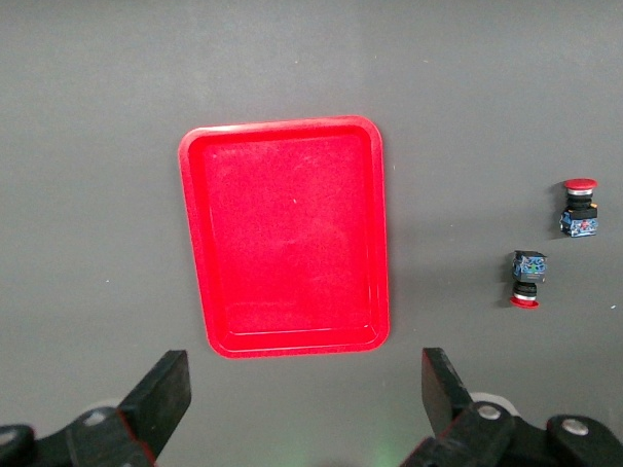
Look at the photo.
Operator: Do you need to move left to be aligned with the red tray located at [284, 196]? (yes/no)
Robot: Yes
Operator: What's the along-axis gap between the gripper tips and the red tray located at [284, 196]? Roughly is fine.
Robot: Approximately 40cm
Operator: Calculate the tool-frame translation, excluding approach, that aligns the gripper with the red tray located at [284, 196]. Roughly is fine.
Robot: 6cm to the left, 7cm up
